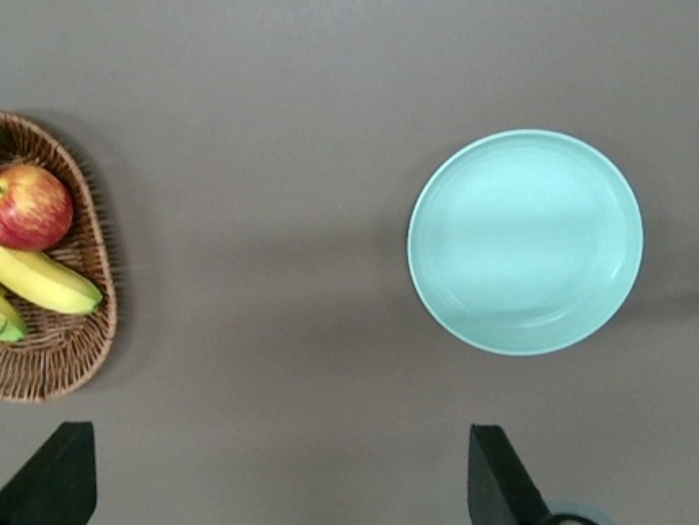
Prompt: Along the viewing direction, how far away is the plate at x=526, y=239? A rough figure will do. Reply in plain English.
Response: The plate at x=526, y=239 lies at roughly 557 millimeters from the camera.

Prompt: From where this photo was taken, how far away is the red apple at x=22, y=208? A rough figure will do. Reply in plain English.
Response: In this image, the depth of the red apple at x=22, y=208 is roughly 520 millimeters.

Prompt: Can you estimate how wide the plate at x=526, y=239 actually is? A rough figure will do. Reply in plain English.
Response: For the plate at x=526, y=239, the width is 195 millimeters.

